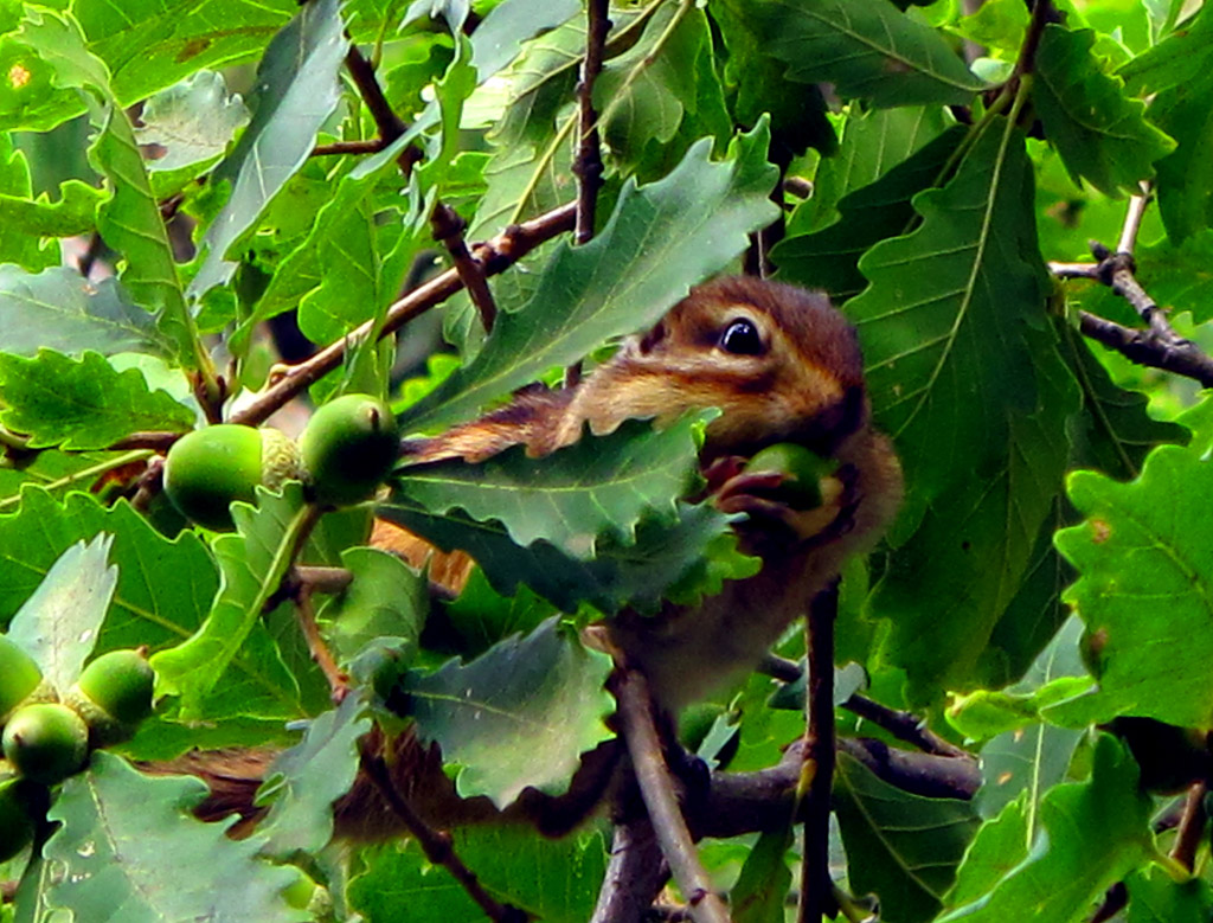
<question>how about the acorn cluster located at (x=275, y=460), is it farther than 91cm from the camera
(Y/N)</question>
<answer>N</answer>
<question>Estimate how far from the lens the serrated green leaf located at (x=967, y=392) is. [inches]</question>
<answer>about 19.4in</answer>
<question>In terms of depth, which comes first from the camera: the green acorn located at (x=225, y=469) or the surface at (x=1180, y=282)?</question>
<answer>the green acorn located at (x=225, y=469)</answer>
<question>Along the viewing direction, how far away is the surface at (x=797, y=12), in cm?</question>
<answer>about 49.1cm</answer>
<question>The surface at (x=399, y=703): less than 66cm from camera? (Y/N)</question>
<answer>Y</answer>
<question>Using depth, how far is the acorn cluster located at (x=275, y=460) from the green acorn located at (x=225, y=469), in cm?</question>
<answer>about 0.8cm</answer>
